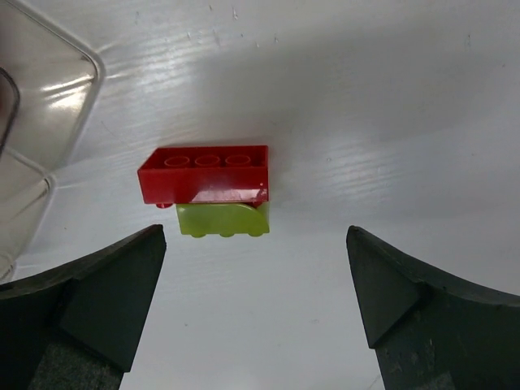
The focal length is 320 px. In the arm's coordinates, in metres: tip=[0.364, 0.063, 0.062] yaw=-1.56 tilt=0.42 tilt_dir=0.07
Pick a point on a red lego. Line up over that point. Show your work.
Red lego: at (206, 174)
Spot straight below the gripper: (256, 215)
Error right in the picture: about -0.024 m
Error up in the picture: about 0.022 m
Picture right, in the arm's axes = (cos(yaw), sin(yaw)) = (cos(-1.56), sin(-1.56)) = (0.011, -1.000)
Picture up, in the arm's axes = (-sin(yaw), cos(yaw)) = (1.000, 0.011)
Move = error right * picture right + error up * picture up = -0.024 * (0.011, -1.000) + 0.022 * (1.000, 0.011) = (0.022, 0.024) m
New position = tip + move = (0.364, 0.063) + (0.022, 0.024) = (0.386, 0.087) m
Distance to move = sqrt(0.022^2 + 0.024^2) = 0.033 m
Lined up before the move (within 0.02 m)? 0.033 >= 0.02, so no
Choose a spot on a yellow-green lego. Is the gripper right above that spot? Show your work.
Yellow-green lego: at (226, 219)
Spot straight below the gripper: (256, 215)
Error right in the picture: about -0.016 m
Error up in the picture: about -0.003 m
Picture right, in the arm's axes = (cos(yaw), sin(yaw)) = (cos(-1.56), sin(-1.56)) = (0.011, -1.000)
Picture up, in the arm's axes = (-sin(yaw), cos(yaw)) = (1.000, 0.011)
Move = error right * picture right + error up * picture up = -0.016 * (0.011, -1.000) + (-0.003) * (1.000, 0.011) = (-0.003, 0.016) m
New position = tip + move = (0.364, 0.063) + (-0.003, 0.016) = (0.361, 0.079) m
Distance to move = sqrt((-0.003)^2 + 0.016^2) = 0.016 m
Lined up (within 0.02 m)? 0.016 < 0.02, so yes
